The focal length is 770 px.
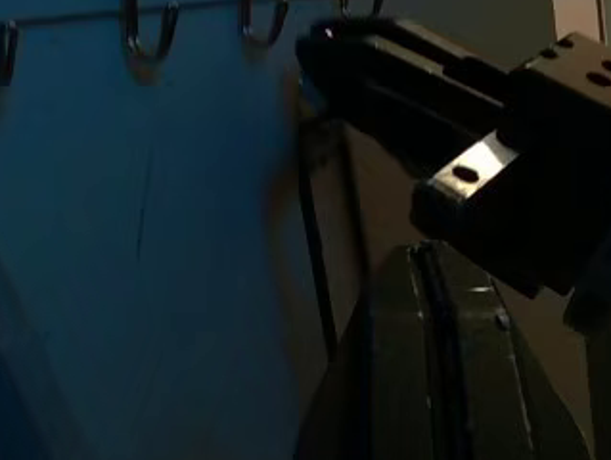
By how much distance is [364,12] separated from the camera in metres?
0.247

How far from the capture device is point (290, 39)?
226mm

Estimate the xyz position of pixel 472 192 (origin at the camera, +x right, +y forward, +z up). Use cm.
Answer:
(3.2, 14.6, 0.7)

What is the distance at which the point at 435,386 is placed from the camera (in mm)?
78

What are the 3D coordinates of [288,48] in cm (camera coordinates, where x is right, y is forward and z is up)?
(-0.5, 22.6, 5.4)

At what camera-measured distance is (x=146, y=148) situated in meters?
0.195

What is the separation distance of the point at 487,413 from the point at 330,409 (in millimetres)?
17

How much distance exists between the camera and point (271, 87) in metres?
0.222

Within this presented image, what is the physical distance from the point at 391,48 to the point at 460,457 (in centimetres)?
13.5

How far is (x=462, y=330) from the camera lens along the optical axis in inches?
3.34

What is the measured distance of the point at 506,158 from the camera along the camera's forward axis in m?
0.166

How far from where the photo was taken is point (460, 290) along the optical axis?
0.092m

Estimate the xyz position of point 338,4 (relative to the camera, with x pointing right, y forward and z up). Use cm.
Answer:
(1.0, 23.9, 7.1)

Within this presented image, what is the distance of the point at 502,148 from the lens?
0.556ft

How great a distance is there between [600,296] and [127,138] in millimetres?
116
